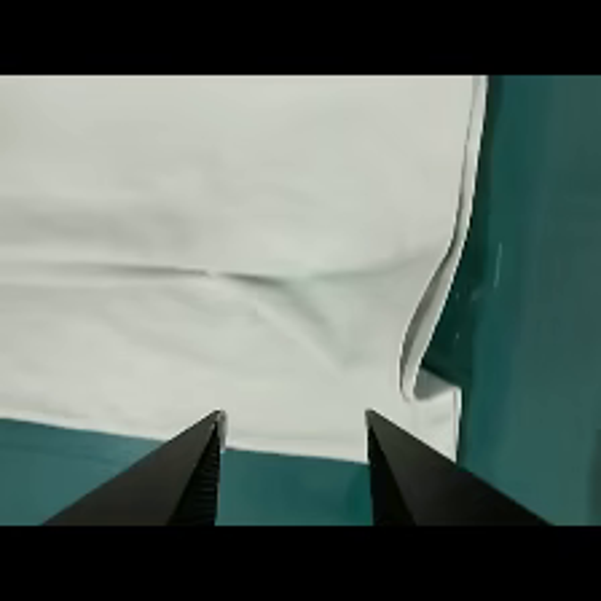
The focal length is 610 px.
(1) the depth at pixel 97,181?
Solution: 32.3 cm
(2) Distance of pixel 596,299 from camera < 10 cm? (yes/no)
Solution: no
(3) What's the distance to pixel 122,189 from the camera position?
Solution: 32.2 cm
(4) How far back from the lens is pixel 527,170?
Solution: 27.7 cm
